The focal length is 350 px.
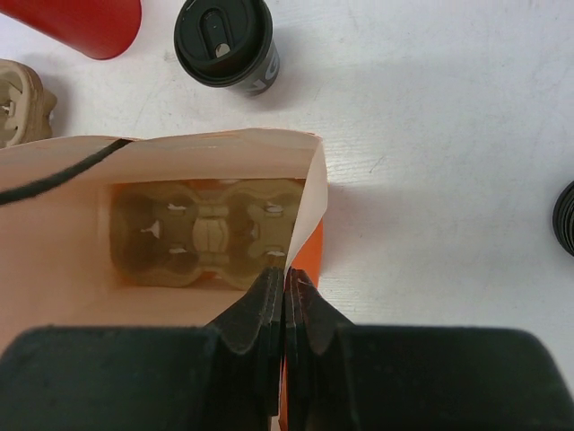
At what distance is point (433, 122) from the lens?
1.163ft

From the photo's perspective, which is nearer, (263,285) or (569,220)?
(263,285)

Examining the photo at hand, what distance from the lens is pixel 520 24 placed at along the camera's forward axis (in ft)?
1.092

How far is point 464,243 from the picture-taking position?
0.353 m

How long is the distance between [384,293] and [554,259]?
0.534ft

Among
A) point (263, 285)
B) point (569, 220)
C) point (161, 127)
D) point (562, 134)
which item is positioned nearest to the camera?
point (263, 285)

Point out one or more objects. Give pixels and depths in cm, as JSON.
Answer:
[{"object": "coffee cup", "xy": [224, 40], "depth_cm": 29.6}]

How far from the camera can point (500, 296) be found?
346 millimetres

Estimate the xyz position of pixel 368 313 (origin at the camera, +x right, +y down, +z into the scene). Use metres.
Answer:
(0.089, 0.107, 0.378)

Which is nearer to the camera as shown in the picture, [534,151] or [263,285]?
[263,285]

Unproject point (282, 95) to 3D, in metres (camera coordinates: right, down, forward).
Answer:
(-0.002, -0.131, 0.390)

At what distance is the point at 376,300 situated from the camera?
376mm

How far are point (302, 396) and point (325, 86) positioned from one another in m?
0.367

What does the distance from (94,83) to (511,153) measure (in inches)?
19.14

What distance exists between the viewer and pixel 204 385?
0.032m

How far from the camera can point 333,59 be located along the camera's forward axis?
37.5 cm

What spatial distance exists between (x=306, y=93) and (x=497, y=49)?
0.190 meters

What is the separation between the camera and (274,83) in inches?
15.39
